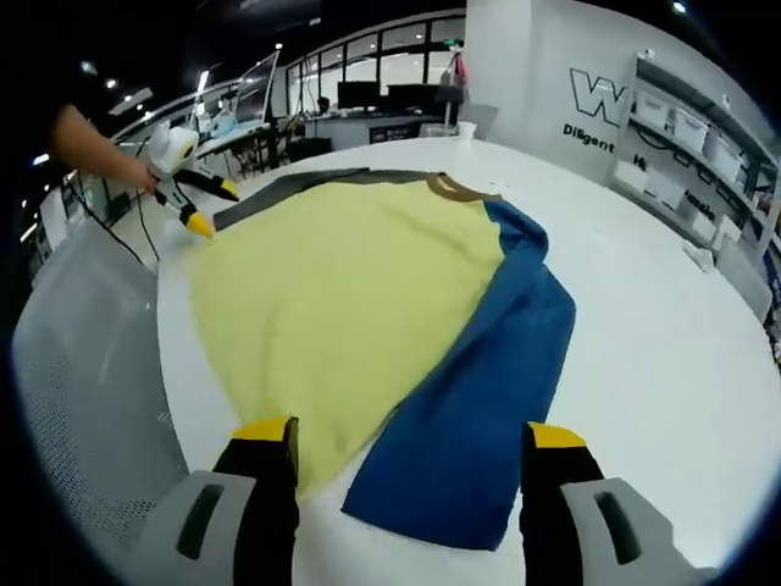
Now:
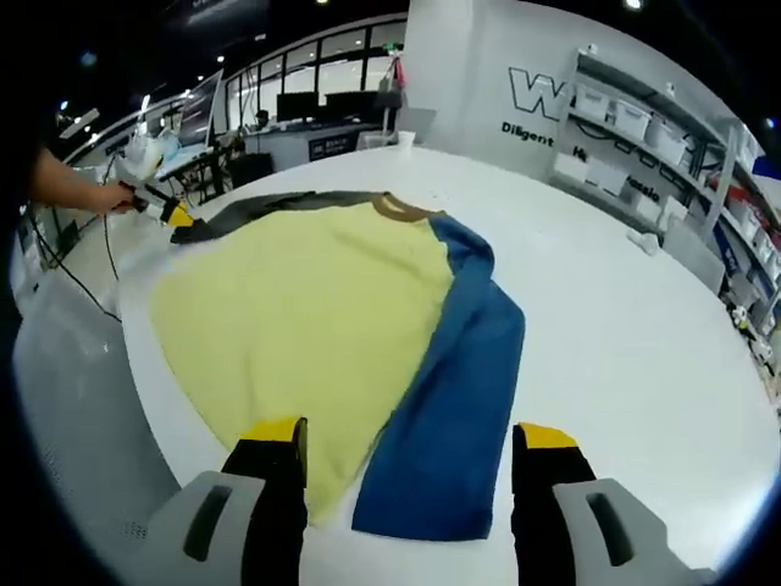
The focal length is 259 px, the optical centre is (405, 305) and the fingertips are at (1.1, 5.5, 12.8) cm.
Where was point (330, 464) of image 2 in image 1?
[333, 438]
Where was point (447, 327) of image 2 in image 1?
[490, 307]
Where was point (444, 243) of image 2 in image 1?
[497, 224]
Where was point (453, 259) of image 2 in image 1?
[504, 240]
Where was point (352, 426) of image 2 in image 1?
[365, 405]
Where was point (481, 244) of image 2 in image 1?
[536, 231]
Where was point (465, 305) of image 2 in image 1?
[512, 287]
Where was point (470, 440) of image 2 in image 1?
[495, 432]
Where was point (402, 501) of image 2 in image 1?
[404, 491]
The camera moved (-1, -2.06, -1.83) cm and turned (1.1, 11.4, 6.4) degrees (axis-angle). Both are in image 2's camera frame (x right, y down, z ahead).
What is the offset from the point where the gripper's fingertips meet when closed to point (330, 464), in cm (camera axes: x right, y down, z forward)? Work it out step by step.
Same point in image 1: (333, 438)
Lens distortion: too large to triangulate
Estimated depth ≈ 14.5 cm
Right of the camera ≈ -5.1 cm
Down from the camera ≈ 10.7 cm
Offset = (right, down, depth) - fingertips = (-5.1, 10.7, 14.5) - (1.1, 5.5, 12.8) = (-6.2, 5.2, 1.7) cm
Would the fingertips close on that exact spot? no
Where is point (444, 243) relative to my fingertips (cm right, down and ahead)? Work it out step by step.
Same point in image 1: (497, 224)
Lens distortion: too large to triangulate
Estimated depth ≈ 34.3 cm
Right of the camera ≈ 5.4 cm
Down from the camera ≈ -8.5 cm
Offset = (right, down, depth) - fingertips = (5.4, -8.5, 34.3) - (1.1, 5.5, 12.8) = (4.3, -14.0, 21.5) cm
Would the fingertips close on that exact spot? no
